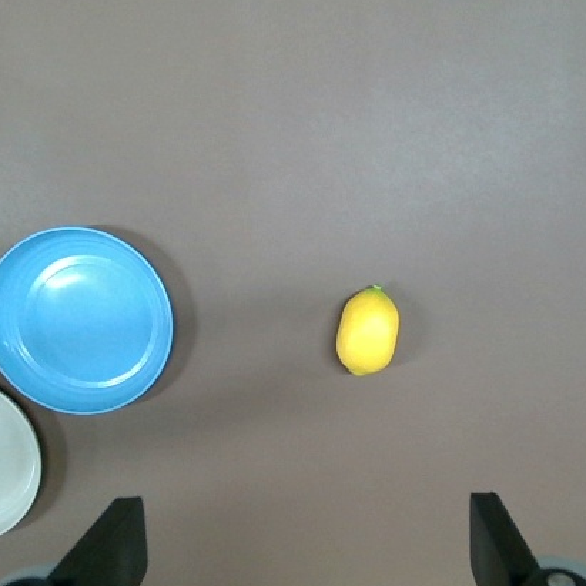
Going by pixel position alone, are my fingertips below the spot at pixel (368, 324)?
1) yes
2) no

1

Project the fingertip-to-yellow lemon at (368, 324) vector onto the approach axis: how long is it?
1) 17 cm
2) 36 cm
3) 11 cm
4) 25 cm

2

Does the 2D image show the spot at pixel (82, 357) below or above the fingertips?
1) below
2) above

2

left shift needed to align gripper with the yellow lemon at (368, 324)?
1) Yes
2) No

2

